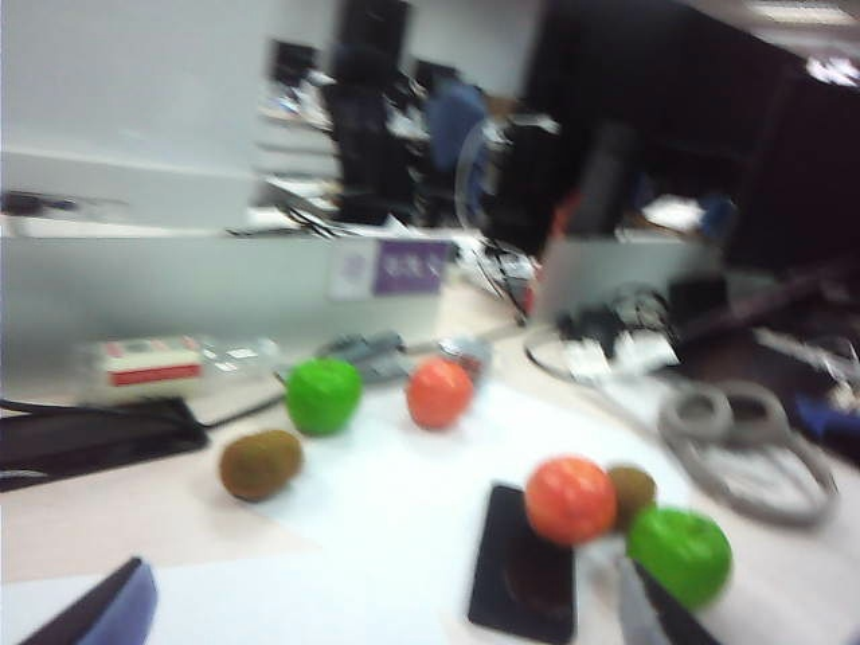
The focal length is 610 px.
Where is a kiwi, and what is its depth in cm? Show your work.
Location: (258, 462)
Edges: (247, 436), (275, 491)
Span in the image = √((275 - 247)² + (491 - 436)²) = 62 px
Real span ≈ 5.2 cm
Depth = focal length · real span / span in the image = 610 · 5.2 / 62 = 51.2 cm
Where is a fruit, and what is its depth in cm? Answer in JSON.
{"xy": [681, 547], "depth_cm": 46.1}
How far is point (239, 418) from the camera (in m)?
0.635
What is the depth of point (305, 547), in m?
0.483
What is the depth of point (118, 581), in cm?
8.6
